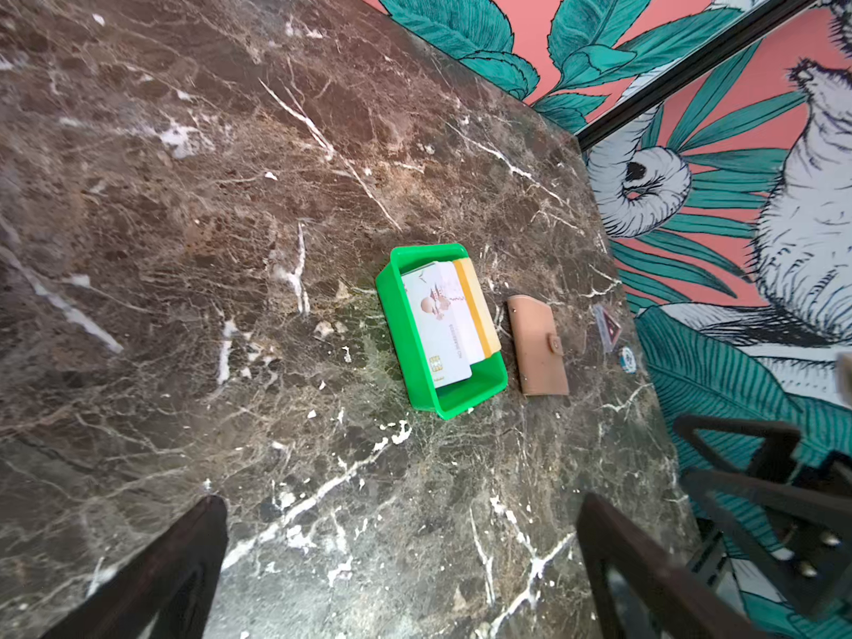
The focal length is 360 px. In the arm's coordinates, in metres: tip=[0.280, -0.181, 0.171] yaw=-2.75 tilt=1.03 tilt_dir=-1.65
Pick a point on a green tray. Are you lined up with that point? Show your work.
Green tray: at (472, 395)
Going straight down, the gripper lands at: (229, 493)
Offset right in the picture ≈ 0.170 m
Offset up in the picture ≈ 0.066 m
Picture right, in the arm's axes = (cos(yaw), sin(yaw)) = (cos(-2.75), sin(-2.75)) = (-0.924, -0.382)
Picture up, in the arm's axes = (-sin(yaw), cos(yaw)) = (0.382, -0.924)
Move = offset right × picture right + offset up × picture up = 0.170 × (-0.924, -0.382) + 0.066 × (0.382, -0.924) = (-0.132, -0.126) m
Target = tip + move = (0.280, -0.181) + (-0.132, -0.126) = (0.148, -0.307) m
Distance to move = √((-0.132)² + (-0.126)²) = 0.182 m
Lined up (within 0.02 m)? 0.182 ≥ 0.02, so no
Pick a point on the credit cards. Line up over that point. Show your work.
Credit cards: at (442, 326)
Going straight down, the gripper lands at: (229, 493)
Offset right in the picture ≈ 0.136 m
Offset up in the picture ≈ 0.115 m
Picture right, in the arm's axes = (cos(yaw), sin(yaw)) = (cos(-2.75), sin(-2.75)) = (-0.924, -0.382)
Picture up, in the arm's axes = (-sin(yaw), cos(yaw)) = (0.382, -0.924)
Move = offset right × picture right + offset up × picture up = 0.136 × (-0.924, -0.382) + 0.115 × (0.382, -0.924) = (-0.082, -0.158) m
Target = tip + move = (0.280, -0.181) + (-0.082, -0.158) = (0.198, -0.339) m
Distance to move = √((-0.082)² + (-0.158)²) = 0.178 m
Lined up before the move (within 0.02 m)? 0.178 ≥ 0.02, so no
